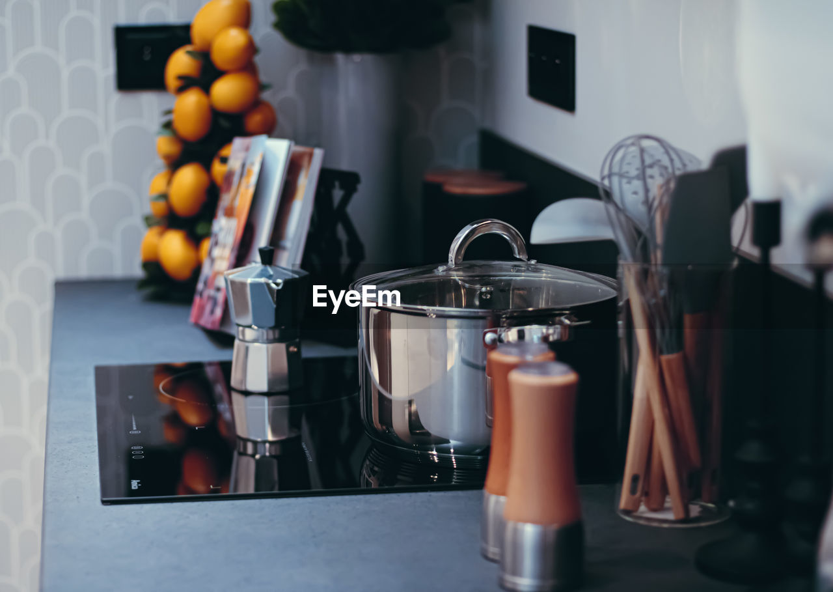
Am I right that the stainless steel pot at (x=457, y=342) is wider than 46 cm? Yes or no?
no

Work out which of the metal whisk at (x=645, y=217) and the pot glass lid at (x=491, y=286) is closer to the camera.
That's the metal whisk.

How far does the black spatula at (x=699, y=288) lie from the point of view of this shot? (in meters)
Somewhere near 1.297 m.

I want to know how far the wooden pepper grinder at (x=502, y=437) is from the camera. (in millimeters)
Close to 1261 mm.

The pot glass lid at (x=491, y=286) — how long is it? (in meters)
I'd guess 0.253 m.

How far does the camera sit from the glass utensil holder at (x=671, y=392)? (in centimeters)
I'd estimate 130.0 cm.

